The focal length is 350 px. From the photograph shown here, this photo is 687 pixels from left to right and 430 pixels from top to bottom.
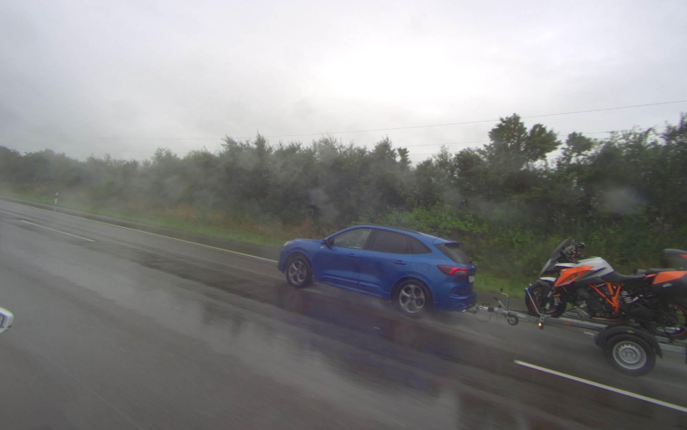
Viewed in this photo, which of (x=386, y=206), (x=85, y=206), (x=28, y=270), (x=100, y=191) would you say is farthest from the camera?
(x=100, y=191)

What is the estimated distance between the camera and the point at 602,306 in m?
5.25

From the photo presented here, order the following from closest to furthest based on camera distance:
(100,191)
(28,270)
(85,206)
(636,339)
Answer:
(636,339)
(28,270)
(85,206)
(100,191)

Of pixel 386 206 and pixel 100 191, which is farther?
pixel 100 191

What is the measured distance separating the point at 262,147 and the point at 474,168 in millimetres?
15033

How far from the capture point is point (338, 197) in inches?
895

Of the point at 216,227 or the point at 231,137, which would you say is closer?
the point at 216,227

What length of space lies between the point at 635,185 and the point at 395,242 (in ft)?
49.4

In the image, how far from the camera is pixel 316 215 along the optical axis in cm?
2315

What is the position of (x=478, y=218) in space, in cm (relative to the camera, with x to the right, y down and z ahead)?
(716, -35, 1900)

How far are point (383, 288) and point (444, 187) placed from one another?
15582 millimetres

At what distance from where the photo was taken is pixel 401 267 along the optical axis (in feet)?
21.9

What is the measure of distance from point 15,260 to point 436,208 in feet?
56.3

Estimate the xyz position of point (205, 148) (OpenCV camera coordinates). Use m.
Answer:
(-11.76, -6.22, 29.87)

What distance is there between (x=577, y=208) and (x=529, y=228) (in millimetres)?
2294

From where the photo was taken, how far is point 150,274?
714cm

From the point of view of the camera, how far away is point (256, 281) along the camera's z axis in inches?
317

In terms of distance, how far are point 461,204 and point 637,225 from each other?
8481 mm

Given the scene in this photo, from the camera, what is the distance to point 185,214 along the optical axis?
87.5 feet

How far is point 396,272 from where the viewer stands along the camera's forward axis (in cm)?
673

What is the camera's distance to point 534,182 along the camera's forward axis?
1775cm

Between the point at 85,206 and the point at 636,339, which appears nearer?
the point at 636,339

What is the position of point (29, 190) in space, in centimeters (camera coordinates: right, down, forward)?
(-3629, -379, 4065)
